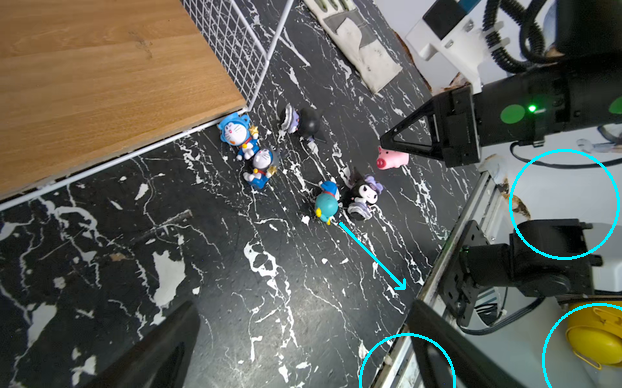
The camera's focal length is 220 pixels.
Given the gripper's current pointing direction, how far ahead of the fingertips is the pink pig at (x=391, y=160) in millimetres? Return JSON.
{"value_mm": 205}
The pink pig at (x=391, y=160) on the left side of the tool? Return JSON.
{"value": false}
